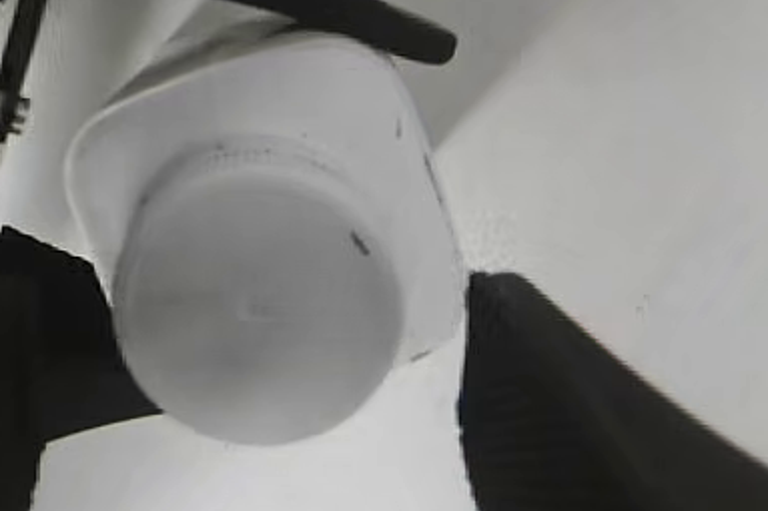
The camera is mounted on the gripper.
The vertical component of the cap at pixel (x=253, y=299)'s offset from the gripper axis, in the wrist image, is 0.2cm up.
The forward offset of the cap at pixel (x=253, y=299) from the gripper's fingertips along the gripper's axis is 0.8cm.
